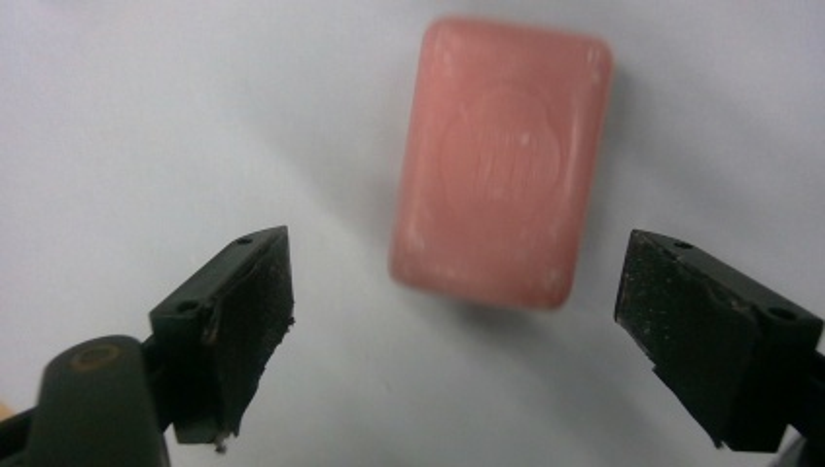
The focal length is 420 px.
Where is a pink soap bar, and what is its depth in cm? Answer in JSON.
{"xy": [514, 80], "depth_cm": 11.5}
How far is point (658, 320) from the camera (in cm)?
8.6
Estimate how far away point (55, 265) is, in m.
0.163
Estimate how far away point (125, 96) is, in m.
0.154
